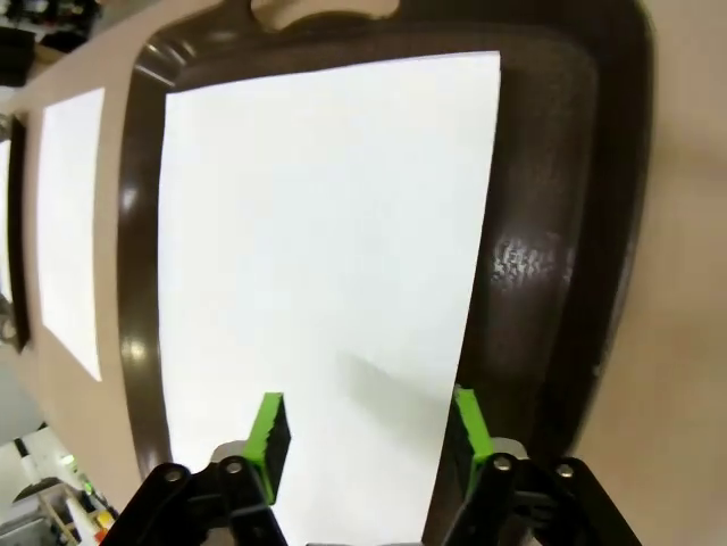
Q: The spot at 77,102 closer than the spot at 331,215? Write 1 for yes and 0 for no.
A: 0
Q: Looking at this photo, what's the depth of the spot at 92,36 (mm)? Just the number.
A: 1930
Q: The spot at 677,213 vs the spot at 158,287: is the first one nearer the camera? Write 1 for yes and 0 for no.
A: 1
